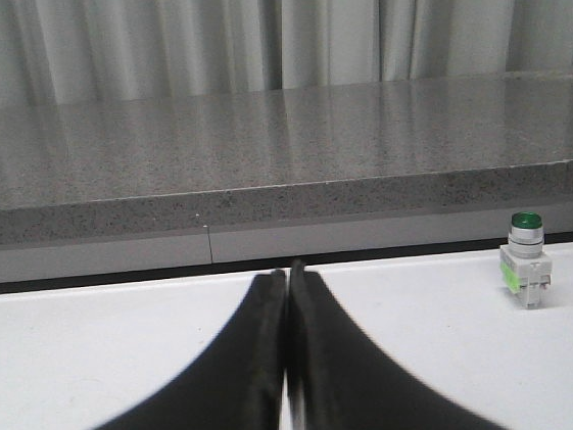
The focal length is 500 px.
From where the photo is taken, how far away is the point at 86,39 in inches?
41.59

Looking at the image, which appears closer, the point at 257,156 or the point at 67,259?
the point at 67,259

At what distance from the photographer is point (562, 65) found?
1.129m

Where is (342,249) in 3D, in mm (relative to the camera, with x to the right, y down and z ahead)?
(62, 38, 554)

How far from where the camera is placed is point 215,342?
8.8 cm

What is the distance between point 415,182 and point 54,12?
2.843 ft

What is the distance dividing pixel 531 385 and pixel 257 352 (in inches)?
13.75

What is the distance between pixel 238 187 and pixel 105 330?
183mm

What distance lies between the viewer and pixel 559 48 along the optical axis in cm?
112.0

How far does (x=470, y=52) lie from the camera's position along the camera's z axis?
1.116m

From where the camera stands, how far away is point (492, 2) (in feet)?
3.482

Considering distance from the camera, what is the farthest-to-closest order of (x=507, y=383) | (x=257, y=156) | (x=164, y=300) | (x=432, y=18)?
(x=432, y=18) → (x=257, y=156) → (x=164, y=300) → (x=507, y=383)

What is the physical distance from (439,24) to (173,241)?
32.55 inches

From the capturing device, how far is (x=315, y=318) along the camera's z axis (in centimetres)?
9.7

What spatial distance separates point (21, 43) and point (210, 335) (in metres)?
0.911

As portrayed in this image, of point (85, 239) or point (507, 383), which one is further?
point (85, 239)

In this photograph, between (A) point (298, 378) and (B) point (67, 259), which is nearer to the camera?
(A) point (298, 378)

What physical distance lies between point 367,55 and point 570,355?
0.801 metres

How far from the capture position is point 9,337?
18.55 inches

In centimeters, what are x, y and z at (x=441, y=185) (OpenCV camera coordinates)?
(15.8, -3.0, 51.1)

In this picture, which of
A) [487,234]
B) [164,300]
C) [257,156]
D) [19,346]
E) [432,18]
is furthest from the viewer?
[432,18]

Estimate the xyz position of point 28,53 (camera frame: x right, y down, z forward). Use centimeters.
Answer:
(-55.2, -34.5, 106.1)

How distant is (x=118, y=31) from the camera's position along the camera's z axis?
3.312 feet
